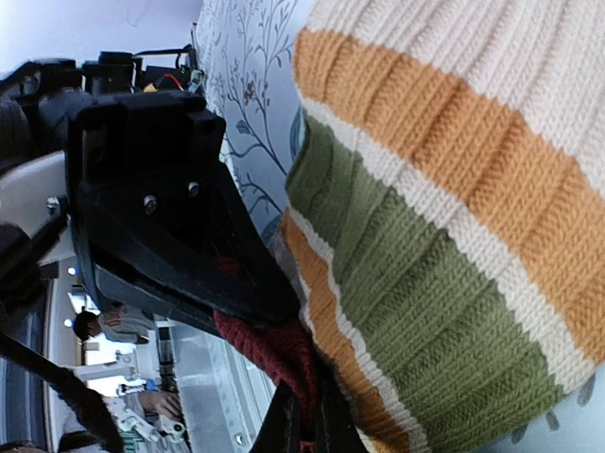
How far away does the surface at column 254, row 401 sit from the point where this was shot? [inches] Somewhere near 6.6 inches.
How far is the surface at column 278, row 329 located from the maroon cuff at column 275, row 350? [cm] The distance is about 0.9 centimeters.
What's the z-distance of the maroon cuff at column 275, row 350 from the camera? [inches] Roughly 3.4 inches.
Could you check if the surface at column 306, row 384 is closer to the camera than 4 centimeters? No
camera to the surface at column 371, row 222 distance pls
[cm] 6.1 centimeters or so.
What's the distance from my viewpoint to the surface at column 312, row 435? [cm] Roughly 6.9 centimeters from the viewpoint.
